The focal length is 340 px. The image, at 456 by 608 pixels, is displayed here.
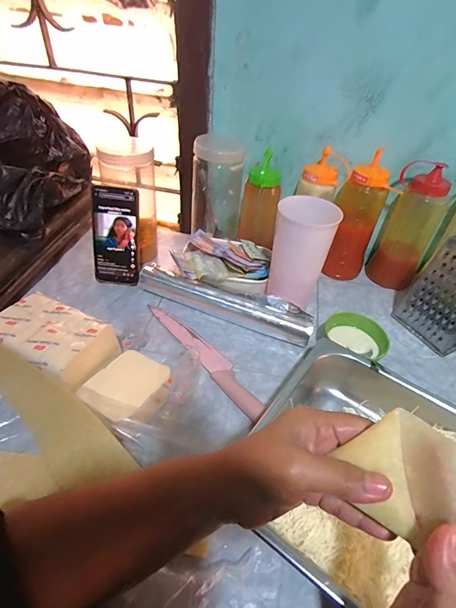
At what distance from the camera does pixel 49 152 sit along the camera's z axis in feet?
2.044

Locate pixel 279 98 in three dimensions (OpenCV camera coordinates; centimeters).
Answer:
(8.8, -34.9, 57.7)

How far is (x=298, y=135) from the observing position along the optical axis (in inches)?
23.78

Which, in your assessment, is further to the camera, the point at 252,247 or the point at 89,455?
the point at 252,247

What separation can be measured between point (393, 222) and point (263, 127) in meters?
0.294

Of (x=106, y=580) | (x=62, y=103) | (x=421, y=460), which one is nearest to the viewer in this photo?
(x=421, y=460)

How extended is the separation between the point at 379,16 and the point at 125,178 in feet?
1.682

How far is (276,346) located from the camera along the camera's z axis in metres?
0.535

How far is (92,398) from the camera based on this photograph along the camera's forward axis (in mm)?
387

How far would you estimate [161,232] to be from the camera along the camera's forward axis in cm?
76.9

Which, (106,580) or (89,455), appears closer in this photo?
(106,580)

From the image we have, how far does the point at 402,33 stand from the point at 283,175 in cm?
25.8

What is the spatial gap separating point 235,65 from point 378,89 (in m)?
0.230

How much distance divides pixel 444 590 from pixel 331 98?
61.9 centimetres

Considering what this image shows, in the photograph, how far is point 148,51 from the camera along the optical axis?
0.668 meters

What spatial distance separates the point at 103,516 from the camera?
24.6cm

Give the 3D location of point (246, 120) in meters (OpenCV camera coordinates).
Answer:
(0.033, -0.328, 0.608)

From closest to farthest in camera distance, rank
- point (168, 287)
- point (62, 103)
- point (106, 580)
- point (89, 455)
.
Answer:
point (106, 580), point (89, 455), point (168, 287), point (62, 103)

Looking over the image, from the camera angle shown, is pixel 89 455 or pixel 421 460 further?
pixel 89 455

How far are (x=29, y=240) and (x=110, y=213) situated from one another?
132 mm

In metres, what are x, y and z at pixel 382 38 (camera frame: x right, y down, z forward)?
(0.223, -0.384, 0.492)

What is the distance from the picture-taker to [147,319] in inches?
22.02

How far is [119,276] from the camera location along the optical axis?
0.614 meters
